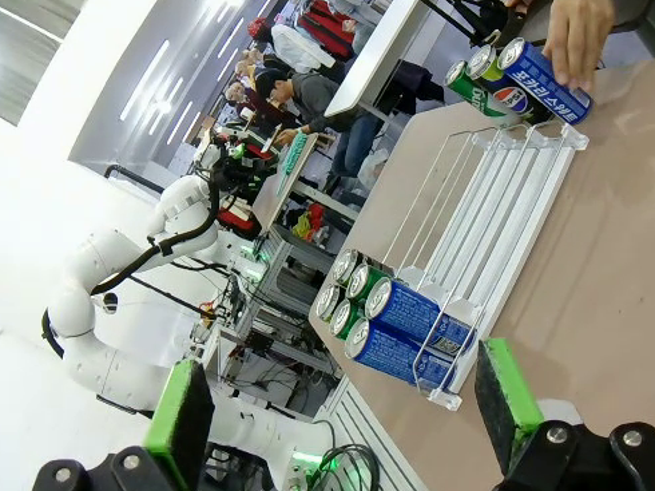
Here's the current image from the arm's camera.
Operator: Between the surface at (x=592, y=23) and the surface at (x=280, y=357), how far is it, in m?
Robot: Around 2.98 m.
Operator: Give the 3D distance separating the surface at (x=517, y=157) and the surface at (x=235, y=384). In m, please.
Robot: About 2.95 m, straight-line.
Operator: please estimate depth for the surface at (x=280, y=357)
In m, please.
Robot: I'd say 3.20 m.
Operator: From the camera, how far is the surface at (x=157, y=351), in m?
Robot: That's 3.13 m.
